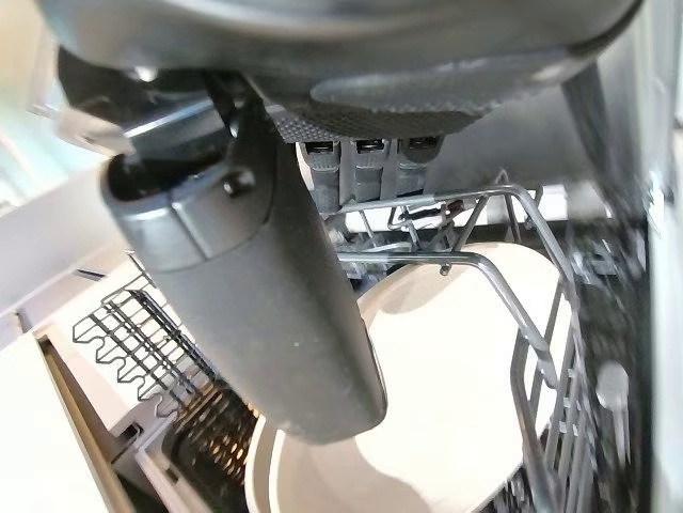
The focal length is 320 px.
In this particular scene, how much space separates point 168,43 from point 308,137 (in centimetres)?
4.8

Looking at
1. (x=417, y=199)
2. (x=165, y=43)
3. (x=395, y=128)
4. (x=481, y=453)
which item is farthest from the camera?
(x=481, y=453)

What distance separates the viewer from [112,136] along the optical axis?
0.289 ft

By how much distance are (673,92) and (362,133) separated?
245 mm

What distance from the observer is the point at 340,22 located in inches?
1.82

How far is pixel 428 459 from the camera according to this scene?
9.04 inches

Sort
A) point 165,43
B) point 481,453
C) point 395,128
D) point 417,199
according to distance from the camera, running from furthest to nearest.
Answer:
point 481,453
point 417,199
point 395,128
point 165,43

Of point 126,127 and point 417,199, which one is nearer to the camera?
point 126,127

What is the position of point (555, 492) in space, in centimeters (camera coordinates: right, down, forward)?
(11.9, 12.5, 17.9)

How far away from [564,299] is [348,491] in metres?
0.199

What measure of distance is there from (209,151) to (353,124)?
39mm

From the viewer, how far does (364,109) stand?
0.224ft

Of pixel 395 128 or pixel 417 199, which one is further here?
pixel 417 199

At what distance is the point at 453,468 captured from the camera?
226mm

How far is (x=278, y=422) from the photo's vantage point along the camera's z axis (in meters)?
0.084

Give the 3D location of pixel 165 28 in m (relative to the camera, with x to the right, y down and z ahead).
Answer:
(-0.025, -0.033, 0.045)

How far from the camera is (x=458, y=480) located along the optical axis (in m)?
0.223

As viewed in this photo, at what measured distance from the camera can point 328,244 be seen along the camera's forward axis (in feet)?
0.260

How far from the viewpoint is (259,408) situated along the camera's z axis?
0.082 meters

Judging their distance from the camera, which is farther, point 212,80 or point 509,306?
point 509,306

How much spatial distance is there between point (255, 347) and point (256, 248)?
23mm

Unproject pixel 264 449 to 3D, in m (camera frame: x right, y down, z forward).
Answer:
(-0.046, 0.108, 0.192)

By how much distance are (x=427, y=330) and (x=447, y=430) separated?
70mm
